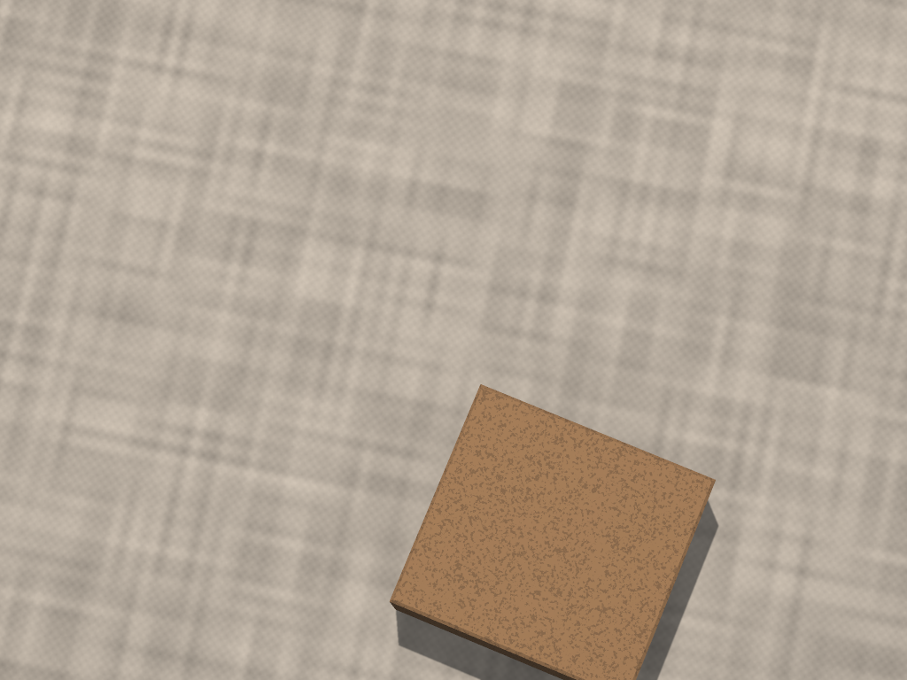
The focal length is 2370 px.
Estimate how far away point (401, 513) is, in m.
0.61
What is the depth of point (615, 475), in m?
0.58
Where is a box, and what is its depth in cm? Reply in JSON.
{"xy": [551, 542], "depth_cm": 57.7}
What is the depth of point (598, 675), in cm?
57.1
